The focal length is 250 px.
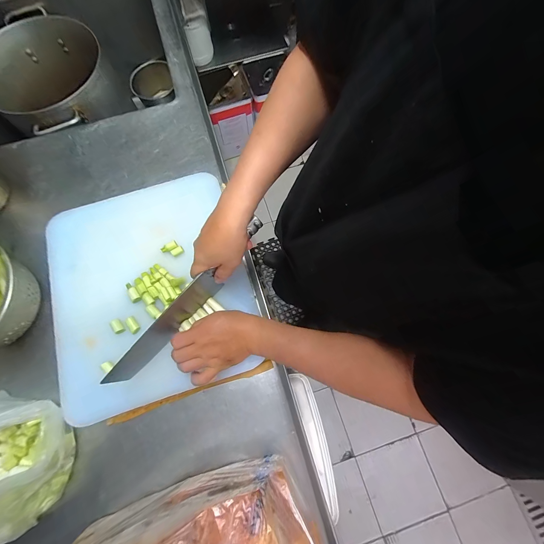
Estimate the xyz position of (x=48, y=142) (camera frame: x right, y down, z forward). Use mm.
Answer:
(-520, -300, 583)

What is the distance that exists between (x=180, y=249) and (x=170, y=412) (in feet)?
0.930

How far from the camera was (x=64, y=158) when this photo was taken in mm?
570

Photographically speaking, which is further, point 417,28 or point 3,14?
point 3,14

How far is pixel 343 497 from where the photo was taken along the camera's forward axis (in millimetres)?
1131

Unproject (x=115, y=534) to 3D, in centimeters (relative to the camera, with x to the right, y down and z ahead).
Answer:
(-18.7, 31.4, 30.4)

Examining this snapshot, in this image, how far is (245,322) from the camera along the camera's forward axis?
0.387m

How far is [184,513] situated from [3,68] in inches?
46.95

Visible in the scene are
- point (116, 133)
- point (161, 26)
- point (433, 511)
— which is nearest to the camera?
point (116, 133)

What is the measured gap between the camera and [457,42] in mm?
144

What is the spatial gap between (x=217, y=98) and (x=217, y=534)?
1.478 metres

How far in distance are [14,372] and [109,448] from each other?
0.703 feet

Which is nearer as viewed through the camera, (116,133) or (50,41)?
(116,133)

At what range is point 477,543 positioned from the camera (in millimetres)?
1035

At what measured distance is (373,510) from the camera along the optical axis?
109.5 cm

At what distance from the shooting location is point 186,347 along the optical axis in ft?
1.229

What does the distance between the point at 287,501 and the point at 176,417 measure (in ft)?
0.728

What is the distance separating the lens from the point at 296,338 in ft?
1.175

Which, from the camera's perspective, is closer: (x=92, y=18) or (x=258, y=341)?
(x=258, y=341)

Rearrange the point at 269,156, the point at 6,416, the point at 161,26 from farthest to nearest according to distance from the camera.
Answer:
the point at 161,26 > the point at 6,416 > the point at 269,156

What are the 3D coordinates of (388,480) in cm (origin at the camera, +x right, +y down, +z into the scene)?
(51.8, 92.3, 111.9)

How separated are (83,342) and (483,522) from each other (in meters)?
1.659

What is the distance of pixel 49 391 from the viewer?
46.2cm
